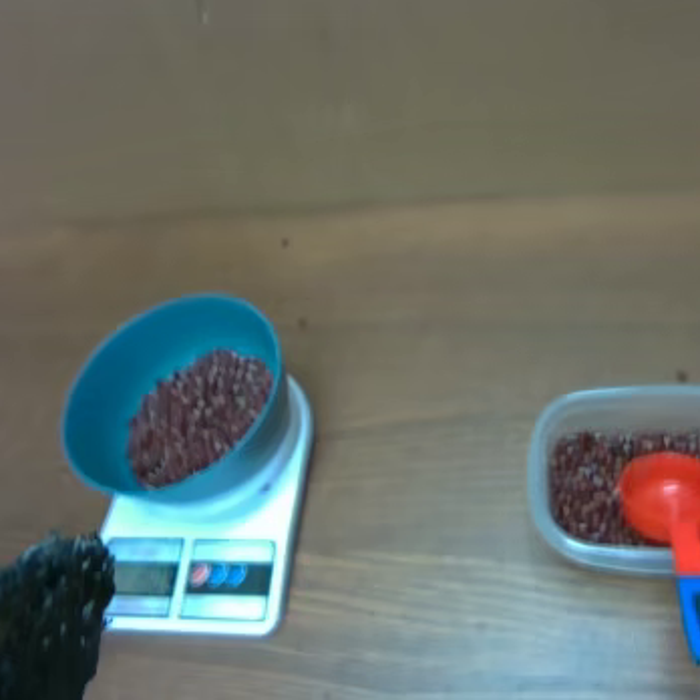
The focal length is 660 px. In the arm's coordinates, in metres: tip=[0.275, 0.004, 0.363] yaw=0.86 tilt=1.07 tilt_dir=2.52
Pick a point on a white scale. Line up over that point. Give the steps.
White scale: at (204, 556)
Spot straight below the gripper: below the picture
Gap right in the picture ~ -0.227 m
Gap up in the picture ~ 0.124 m
Picture right, in the arm's axes = (cos(yaw), sin(yaw)) = (cos(0.86), sin(0.86)) = (0.652, 0.758)
Picture up, in the arm's axes = (-sin(yaw), cos(yaw)) = (-0.758, 0.652)
Move = gap right * picture right + gap up * picture up = -0.227 * (0.652, 0.758) + 0.124 * (-0.758, 0.652) = (-0.242, -0.091) m
New position = tip + move = (0.275, 0.004) + (-0.242, -0.091) = (0.033, -0.087) m
Distance to move = sqrt((-0.242)**2 + (-0.091)**2) = 0.259 m
Lined up already (within 0.02 m)? 0.259 >= 0.02, so no
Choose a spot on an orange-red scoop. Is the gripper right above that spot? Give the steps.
Orange-red scoop: at (668, 485)
Spot straight below the gripper: below the picture
Gap right in the picture ~ 0.104 m
Gap up in the picture ~ 0.145 m
Picture right, in the arm's axes = (cos(yaw), sin(yaw)) = (cos(0.86), sin(0.86)) = (0.652, 0.758)
Picture up, in the arm's axes = (-sin(yaw), cos(yaw)) = (-0.758, 0.652)
Move = gap right * picture right + gap up * picture up = 0.104 * (0.652, 0.758) + 0.145 * (-0.758, 0.652) = (-0.042, 0.173) m
New position = tip + move = (0.275, 0.004) + (-0.042, 0.173) = (0.233, 0.177) m
Distance to move = sqrt((-0.042)**2 + 0.173**2) = 0.178 m
Lined up (within 0.02 m)? 0.178 >= 0.02, so no
